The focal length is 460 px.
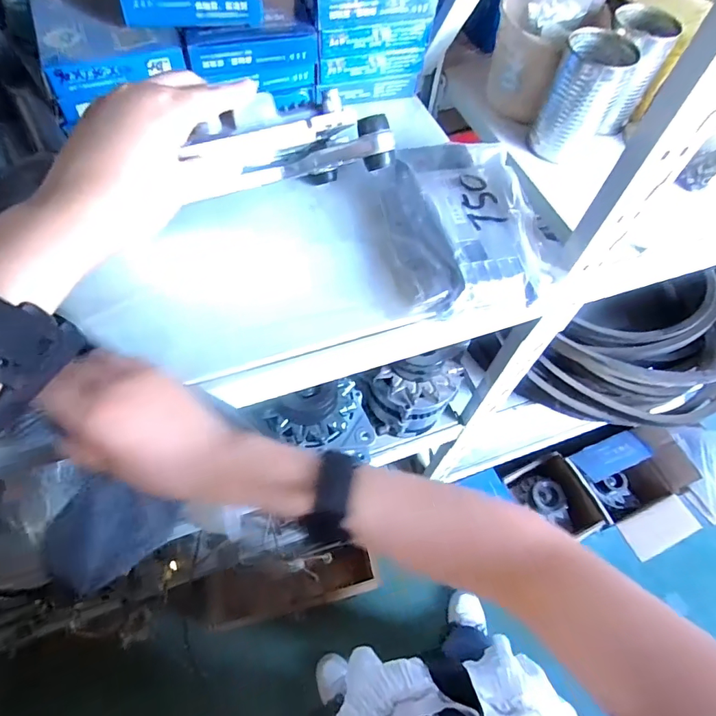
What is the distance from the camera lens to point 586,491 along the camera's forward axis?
4.063 ft

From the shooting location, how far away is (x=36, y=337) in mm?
197

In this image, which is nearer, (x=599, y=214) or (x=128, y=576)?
(x=599, y=214)

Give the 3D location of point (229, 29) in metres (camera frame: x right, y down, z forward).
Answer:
(-0.129, -0.329, 0.464)

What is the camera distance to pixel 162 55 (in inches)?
18.20

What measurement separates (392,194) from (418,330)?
0.499 ft

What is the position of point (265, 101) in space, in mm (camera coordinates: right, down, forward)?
(-61, -170, 307)

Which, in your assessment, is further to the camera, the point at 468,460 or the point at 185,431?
the point at 468,460

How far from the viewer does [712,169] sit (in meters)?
0.52

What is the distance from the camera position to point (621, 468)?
1.31 m

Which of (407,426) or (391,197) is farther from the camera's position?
(407,426)

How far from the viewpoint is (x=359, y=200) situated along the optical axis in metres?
0.48

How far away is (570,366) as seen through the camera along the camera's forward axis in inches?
27.58

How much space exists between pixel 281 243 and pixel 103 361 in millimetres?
234

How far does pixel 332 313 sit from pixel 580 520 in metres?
1.14

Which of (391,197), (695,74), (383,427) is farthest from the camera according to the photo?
(383,427)

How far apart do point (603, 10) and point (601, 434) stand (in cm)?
107.3

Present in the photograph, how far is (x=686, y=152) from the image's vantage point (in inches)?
21.30

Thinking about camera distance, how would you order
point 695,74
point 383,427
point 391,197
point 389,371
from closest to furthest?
1. point 695,74
2. point 391,197
3. point 389,371
4. point 383,427

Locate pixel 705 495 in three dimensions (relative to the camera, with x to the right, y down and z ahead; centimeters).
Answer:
(93.6, 37.0, 124.7)

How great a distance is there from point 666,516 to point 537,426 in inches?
15.94

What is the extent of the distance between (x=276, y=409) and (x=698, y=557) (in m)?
1.47

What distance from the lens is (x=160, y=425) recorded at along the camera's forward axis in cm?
29.1
